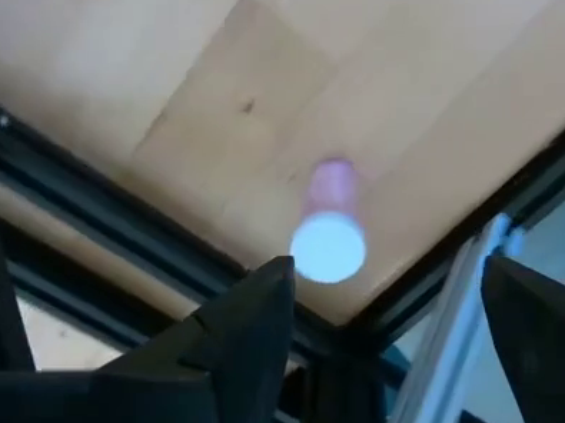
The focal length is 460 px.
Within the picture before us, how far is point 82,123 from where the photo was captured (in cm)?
22.2

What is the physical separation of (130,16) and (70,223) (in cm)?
9.8

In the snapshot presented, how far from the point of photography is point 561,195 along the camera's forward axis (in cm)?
20.7

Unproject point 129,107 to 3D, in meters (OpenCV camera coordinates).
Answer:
(-0.067, -0.047, 0.215)

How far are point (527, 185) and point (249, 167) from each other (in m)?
0.13

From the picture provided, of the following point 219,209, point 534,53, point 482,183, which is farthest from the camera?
point 219,209

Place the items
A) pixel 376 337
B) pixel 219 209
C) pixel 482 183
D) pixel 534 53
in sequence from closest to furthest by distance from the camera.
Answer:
pixel 534 53 < pixel 482 183 < pixel 219 209 < pixel 376 337

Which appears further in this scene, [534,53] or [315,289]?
[315,289]

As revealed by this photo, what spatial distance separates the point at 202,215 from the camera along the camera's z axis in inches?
9.40

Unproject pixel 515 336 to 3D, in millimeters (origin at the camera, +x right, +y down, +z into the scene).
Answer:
(42, 23, 79)

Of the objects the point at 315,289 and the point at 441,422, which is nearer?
the point at 441,422

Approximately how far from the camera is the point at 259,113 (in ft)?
0.68

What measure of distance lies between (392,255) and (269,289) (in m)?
0.16

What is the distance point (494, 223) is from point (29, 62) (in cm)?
22.3

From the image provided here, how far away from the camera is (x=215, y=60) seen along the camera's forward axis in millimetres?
200

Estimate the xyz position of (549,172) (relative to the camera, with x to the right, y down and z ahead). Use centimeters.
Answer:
(12.6, -1.8, 20.3)

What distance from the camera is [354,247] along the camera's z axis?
16.7 cm

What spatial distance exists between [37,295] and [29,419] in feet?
0.76

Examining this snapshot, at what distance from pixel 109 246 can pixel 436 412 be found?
168 millimetres

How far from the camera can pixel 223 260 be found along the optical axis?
245 mm

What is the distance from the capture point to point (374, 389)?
0.777ft

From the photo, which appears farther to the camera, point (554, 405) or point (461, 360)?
point (461, 360)

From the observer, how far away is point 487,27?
0.586ft
